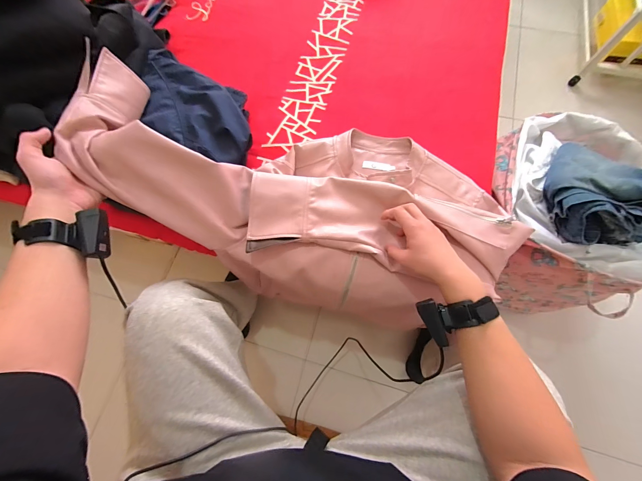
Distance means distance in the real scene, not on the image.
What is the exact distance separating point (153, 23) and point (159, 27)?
2.5cm

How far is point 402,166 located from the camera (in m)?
0.585

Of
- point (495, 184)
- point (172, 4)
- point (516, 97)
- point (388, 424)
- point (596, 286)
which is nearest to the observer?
point (388, 424)

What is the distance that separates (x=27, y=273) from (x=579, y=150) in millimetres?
1064

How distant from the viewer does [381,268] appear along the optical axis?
50.9 centimetres

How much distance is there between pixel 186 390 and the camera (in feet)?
1.381

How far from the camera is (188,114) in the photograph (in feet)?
1.868

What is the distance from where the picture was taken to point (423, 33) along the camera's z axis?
0.711m

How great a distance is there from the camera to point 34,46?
508 millimetres

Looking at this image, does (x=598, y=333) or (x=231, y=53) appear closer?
(x=231, y=53)

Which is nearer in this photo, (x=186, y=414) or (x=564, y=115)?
(x=186, y=414)

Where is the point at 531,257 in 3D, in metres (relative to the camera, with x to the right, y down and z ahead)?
(0.496, 0.040, 0.641)

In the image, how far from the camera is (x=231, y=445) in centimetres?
44.0

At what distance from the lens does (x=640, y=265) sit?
0.551 meters

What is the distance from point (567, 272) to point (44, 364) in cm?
89.0

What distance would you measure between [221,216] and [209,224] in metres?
0.028

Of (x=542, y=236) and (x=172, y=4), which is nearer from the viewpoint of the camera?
(x=542, y=236)

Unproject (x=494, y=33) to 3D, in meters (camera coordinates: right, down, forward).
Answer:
(0.465, -0.555, 0.730)

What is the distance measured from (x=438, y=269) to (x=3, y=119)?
80.7 cm

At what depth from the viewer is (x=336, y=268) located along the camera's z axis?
1.732 ft

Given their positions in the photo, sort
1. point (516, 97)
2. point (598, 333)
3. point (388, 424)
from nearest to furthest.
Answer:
point (388, 424)
point (598, 333)
point (516, 97)

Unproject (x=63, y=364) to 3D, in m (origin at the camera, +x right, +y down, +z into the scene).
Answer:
(-0.290, 0.139, 0.307)

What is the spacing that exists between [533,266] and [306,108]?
66.6 cm
